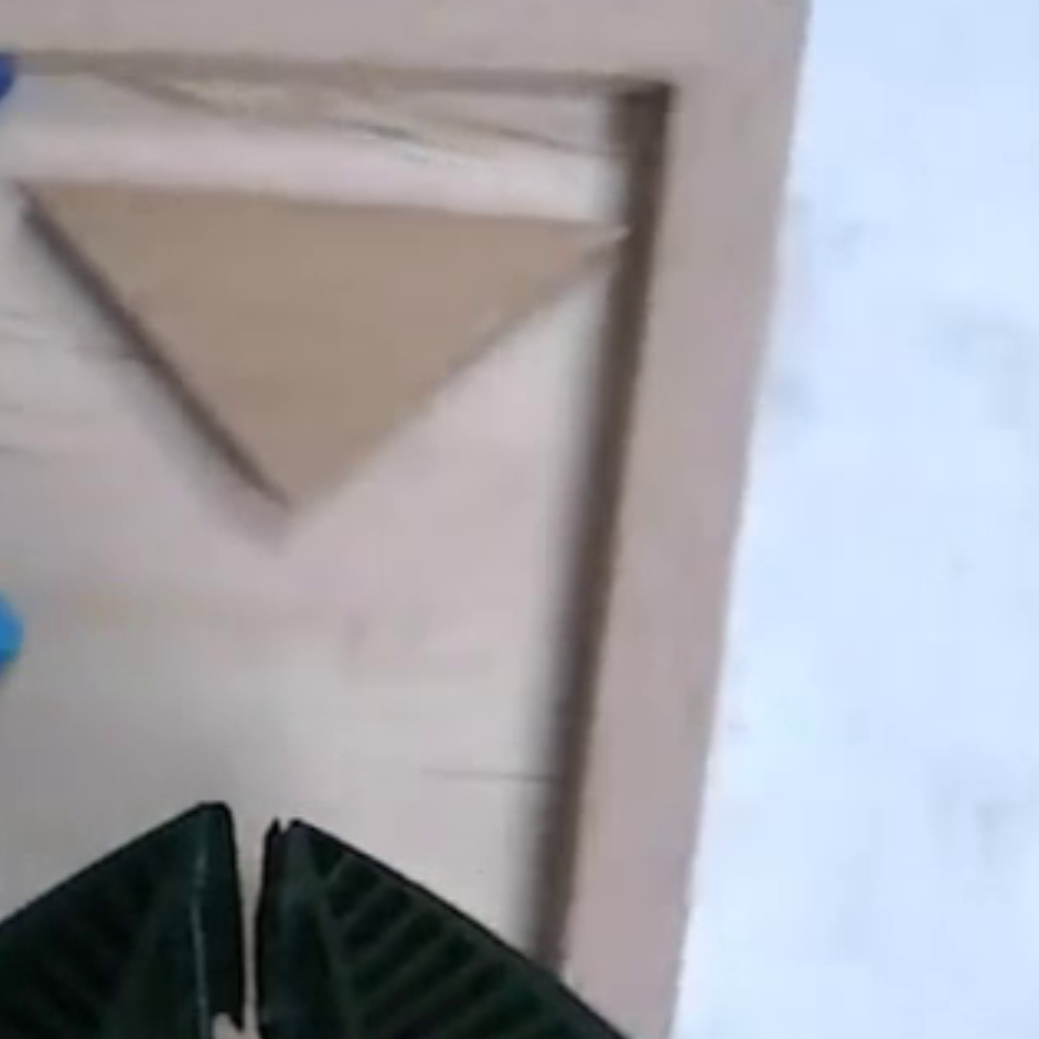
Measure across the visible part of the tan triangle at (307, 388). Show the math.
Actual size: about 2.6 cm
Endpoints: (297, 511), (323, 201)
Size in the image = sqrt((323 - 297)^2 + (511 - 201)^2) = 311 px
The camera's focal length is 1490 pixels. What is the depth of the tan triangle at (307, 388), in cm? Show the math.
Distance from the camera = focal length * actual size / size in the image = 1490 * 2.6 / 311 = 12.5 cm
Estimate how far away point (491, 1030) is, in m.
0.101
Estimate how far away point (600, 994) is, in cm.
13.8
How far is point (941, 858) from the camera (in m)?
0.135
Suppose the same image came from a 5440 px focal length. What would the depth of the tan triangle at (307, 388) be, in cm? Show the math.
Distance from the camera = focal length * actual size / size in the image = 5440 * 2.6 / 311 = 45.5 cm
